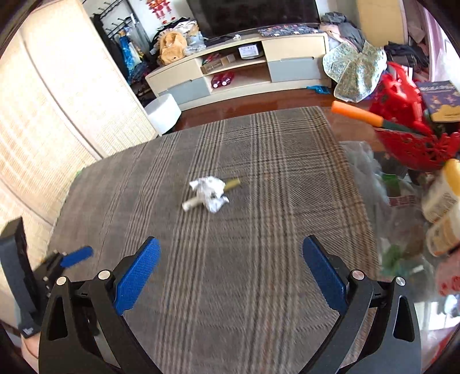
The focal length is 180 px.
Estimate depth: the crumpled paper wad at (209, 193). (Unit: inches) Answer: ~9.6 in.
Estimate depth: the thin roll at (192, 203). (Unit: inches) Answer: ~11.1 in.
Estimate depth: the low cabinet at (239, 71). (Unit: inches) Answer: ~53.5 in.
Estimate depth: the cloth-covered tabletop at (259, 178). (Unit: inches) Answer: ~11.0 in.
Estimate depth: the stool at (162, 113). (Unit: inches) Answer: ~45.4 in.
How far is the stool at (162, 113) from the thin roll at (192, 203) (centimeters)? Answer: ~113.2 cm.
